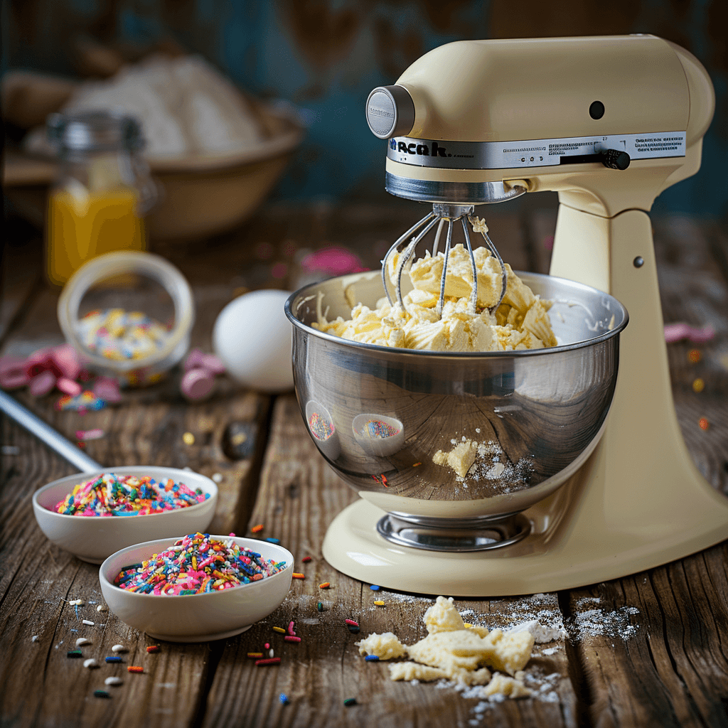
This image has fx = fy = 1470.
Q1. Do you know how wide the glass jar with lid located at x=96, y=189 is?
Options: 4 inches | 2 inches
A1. 4 inches

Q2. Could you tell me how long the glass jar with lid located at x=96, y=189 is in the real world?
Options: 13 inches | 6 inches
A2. 6 inches

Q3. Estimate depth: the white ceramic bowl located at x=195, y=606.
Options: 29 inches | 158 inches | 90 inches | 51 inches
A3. 29 inches

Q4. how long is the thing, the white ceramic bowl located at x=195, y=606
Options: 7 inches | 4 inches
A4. 4 inches

